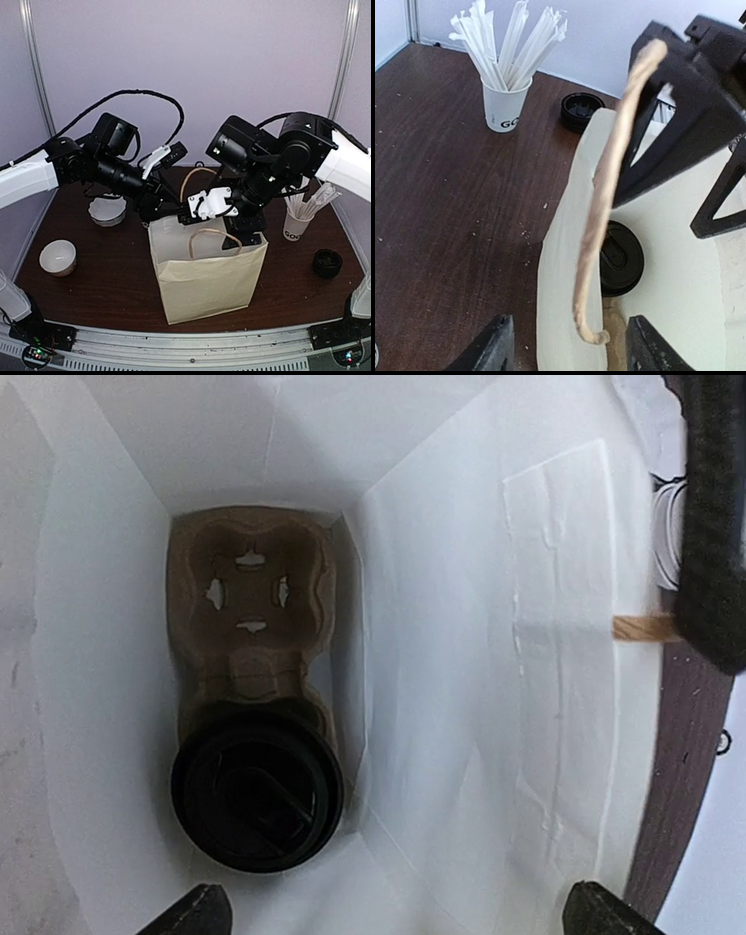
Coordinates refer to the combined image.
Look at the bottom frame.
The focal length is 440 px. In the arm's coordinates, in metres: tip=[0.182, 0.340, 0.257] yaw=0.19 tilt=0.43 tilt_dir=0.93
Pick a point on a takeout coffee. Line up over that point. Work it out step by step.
Takeout coffee: pixel (257, 794)
Where the gripper would land: (316, 768)
Offset right in the picture ≈ -0.029 m
Offset up in the picture ≈ -0.013 m
Picture right, in the arm's axes = (cos(yaw), sin(yaw)) = (cos(0.19), sin(0.19)) = (0.982, 0.189)
Picture up, in the arm's axes = (-sin(yaw), cos(yaw)) = (-0.189, 0.982)
Move = offset right · picture right + offset up · picture up = -0.029 · (0.982, 0.189) + (-0.013) · (-0.189, 0.982) = (-0.026, -0.018) m
Goal = tip + move = (0.182, 0.340) + (-0.026, -0.018) = (0.156, 0.322) m
Distance to move = √((-0.026)² + (-0.018)²) = 0.032 m
Lined up already (within 0.02 m)? 0.032 ≥ 0.02, so no
